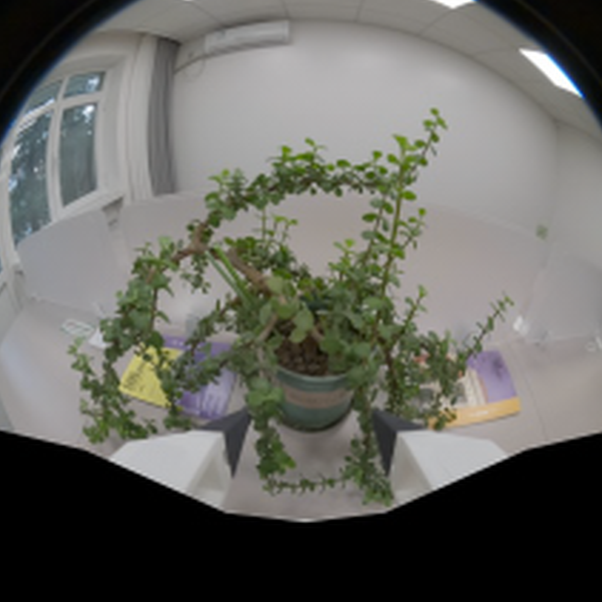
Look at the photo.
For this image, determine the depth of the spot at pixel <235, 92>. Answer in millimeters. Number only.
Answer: 1352
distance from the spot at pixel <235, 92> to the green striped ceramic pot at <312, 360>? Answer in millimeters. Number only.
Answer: 2048
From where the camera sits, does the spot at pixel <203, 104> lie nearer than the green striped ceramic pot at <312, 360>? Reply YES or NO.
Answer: NO
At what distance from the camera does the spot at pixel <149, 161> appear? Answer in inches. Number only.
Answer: 58.9
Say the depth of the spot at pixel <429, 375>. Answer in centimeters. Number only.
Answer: 32.4
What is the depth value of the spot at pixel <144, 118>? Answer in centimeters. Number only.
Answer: 121.0
